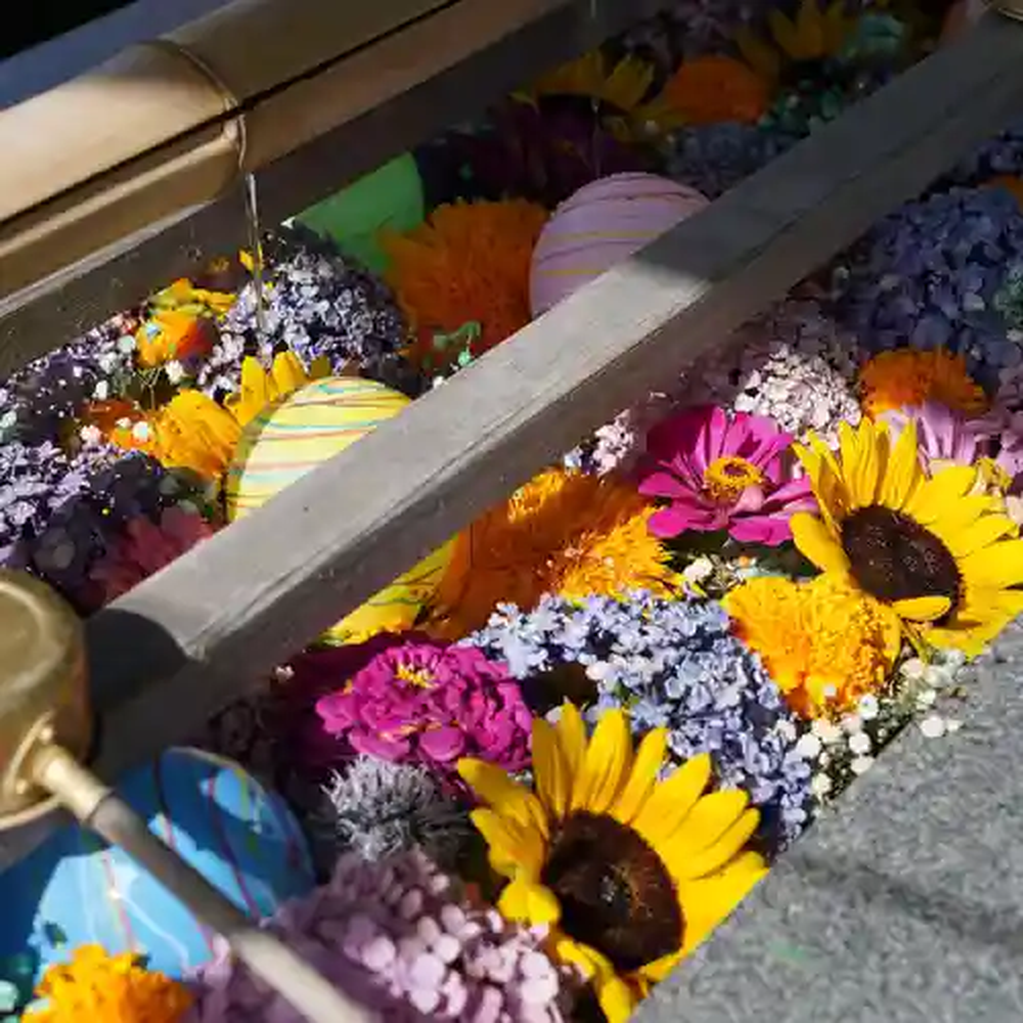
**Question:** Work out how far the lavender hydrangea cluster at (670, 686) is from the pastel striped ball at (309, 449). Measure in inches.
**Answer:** ~5.6 inches

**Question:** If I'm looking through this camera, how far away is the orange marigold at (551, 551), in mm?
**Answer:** ~847 millimeters

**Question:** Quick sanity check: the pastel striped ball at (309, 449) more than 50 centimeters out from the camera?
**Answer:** yes

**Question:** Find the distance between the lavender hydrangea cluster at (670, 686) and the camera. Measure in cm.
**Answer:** ~78.0 centimeters

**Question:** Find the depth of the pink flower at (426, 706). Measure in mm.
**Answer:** ~754 millimeters

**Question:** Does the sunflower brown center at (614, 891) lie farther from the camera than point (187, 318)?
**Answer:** no

